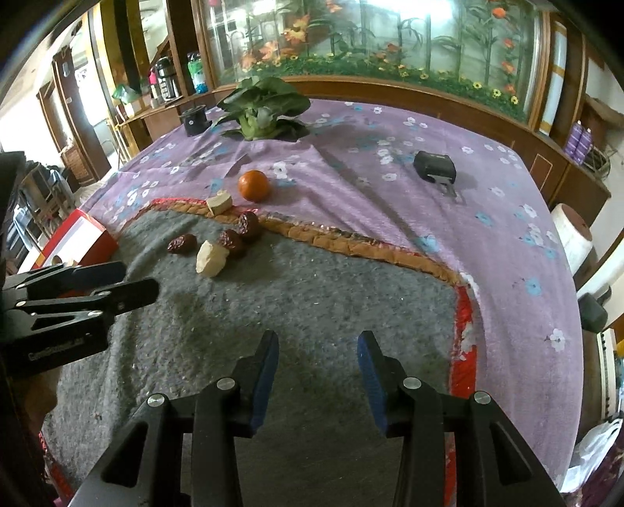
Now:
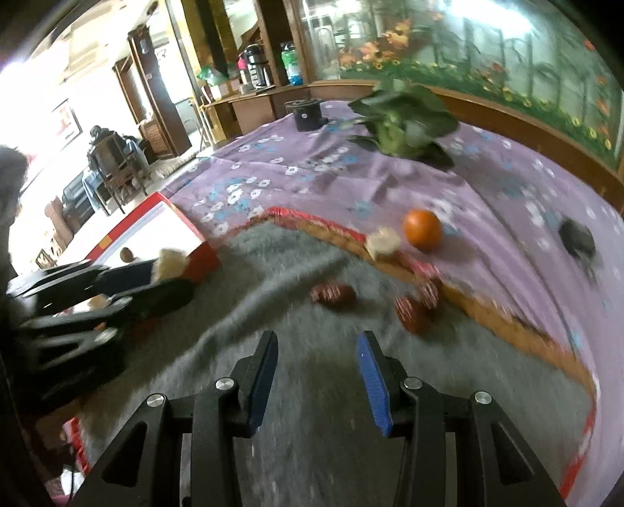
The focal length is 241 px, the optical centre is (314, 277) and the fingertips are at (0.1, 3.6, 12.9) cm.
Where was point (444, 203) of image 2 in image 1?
[281, 164]
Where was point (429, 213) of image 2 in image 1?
[253, 172]
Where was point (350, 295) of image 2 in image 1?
[192, 241]
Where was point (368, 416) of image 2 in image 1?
[204, 323]
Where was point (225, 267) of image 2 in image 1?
[121, 248]
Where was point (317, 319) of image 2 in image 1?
[173, 263]
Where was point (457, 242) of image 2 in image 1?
[290, 190]
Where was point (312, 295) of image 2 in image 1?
[168, 247]
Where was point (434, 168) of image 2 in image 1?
[285, 141]
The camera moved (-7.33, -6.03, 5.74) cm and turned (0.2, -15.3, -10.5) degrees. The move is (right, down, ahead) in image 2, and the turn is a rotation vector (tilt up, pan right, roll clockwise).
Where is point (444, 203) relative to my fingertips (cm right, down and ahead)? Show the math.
Same point in image 1: (281, 164)
Lens distortion: too large to triangulate
Depth by eye: about 20.8 cm
Right of the camera: about 13.1 cm
Down from the camera: about -7.4 cm
From the fingertips = (right, down, depth) - fingertips = (13.1, -7.4, 20.8) - (0.1, 3.6, 12.9) = (13.0, -11.0, 7.9) cm
Would closing now pinch that exact spot? no
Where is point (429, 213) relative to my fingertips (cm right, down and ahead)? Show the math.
Same point in image 1: (253, 172)
Lens distortion: too large to triangulate
Depth by eye: about 17.6 cm
Right of the camera: about 9.4 cm
Down from the camera: about -5.2 cm
From the fingertips = (right, down, depth) - fingertips = (9.4, -5.2, 17.6) - (0.1, 3.6, 12.9) = (9.3, -8.8, 4.7) cm
Would closing now pinch that exact spot? no
